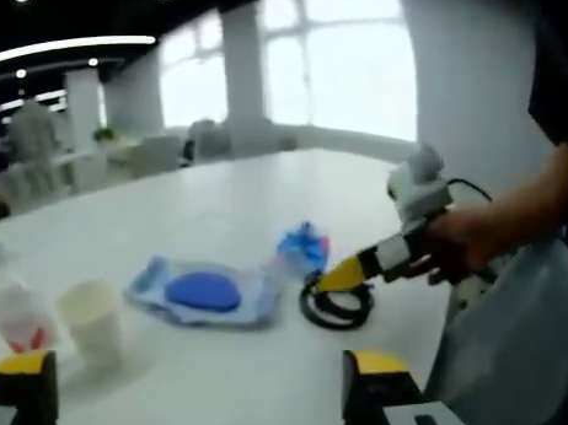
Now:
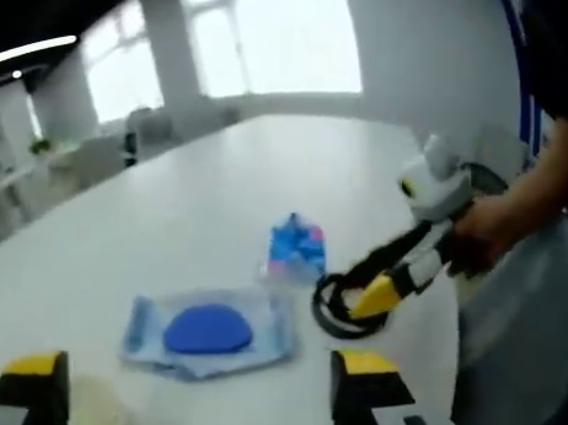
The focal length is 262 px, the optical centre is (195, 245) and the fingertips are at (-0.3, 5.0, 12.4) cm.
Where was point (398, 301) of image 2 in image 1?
[365, 283]
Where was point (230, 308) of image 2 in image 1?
[228, 279]
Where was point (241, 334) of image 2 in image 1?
[231, 299]
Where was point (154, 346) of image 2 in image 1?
[157, 292]
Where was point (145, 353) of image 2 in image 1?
[148, 295]
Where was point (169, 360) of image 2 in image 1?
[165, 304]
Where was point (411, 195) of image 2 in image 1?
[395, 199]
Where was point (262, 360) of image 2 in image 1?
[242, 320]
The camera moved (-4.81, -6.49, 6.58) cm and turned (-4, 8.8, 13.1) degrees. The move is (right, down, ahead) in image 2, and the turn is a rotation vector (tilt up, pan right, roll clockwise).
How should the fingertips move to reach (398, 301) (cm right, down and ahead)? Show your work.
Same point in image 1: (365, 283)
Lens distortion: too large to triangulate
Depth by eye: about 17.7 cm
Right of the camera: about 18.1 cm
Down from the camera: about 5.0 cm
From the fingertips = (right, down, depth) - fingertips = (18.1, 5.0, 17.7) - (-0.3, 5.0, 12.4) = (18.4, 0.0, 5.3) cm
Between the fingers? no
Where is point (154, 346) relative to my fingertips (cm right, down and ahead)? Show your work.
Same point in image 1: (157, 292)
Lens distortion: too large to triangulate
Depth by eye: about 30.8 cm
Right of the camera: about -5.2 cm
Down from the camera: about 12.6 cm
From the fingertips = (right, down, depth) - fingertips = (-5.2, 12.6, 30.8) - (-0.3, 5.0, 12.4) = (-4.9, 7.6, 18.4) cm
Between the fingers? no
